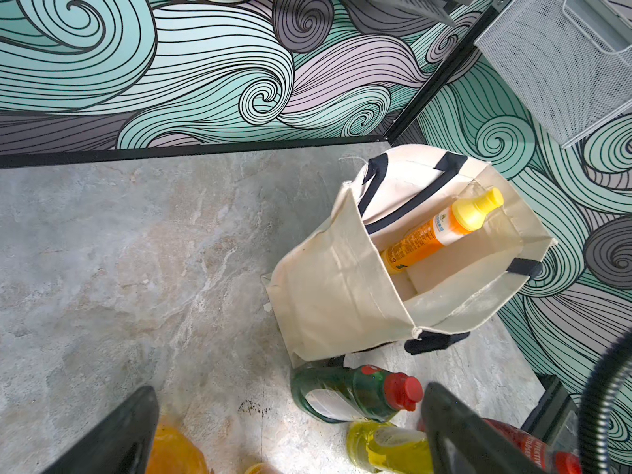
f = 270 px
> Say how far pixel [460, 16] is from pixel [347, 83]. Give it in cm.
roughly 27.5 centimetres
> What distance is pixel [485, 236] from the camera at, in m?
It's 0.467 metres away.
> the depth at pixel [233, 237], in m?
Its depth is about 0.460 metres.
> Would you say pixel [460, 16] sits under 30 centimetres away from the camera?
no
